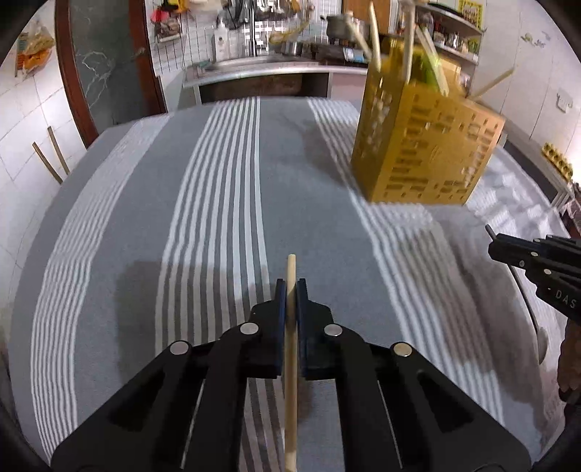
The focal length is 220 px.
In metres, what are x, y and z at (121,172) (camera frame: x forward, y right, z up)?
(0.244, -0.240, 0.084)

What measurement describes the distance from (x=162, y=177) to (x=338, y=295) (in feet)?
0.77

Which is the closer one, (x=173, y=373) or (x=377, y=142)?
(x=173, y=373)

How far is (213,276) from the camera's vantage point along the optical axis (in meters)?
0.16

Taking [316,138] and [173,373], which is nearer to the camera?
[173,373]

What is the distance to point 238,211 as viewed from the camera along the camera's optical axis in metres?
0.21

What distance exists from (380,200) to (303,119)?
20.3cm

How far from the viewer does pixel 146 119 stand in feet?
1.18

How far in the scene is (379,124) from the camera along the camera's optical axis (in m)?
0.18

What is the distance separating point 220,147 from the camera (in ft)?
0.90

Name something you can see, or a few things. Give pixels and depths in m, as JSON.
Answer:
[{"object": "thin wooden stick", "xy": [290, 363], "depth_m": 0.095}]

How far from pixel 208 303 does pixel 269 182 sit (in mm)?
139

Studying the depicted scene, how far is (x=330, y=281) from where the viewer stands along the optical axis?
0.544ft

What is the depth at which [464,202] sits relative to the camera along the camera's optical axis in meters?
0.23

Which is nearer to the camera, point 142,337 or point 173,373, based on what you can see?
point 173,373

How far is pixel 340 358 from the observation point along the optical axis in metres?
0.06

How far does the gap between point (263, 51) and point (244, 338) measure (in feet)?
4.61

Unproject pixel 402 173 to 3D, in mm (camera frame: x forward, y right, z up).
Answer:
(195, 110, 57)
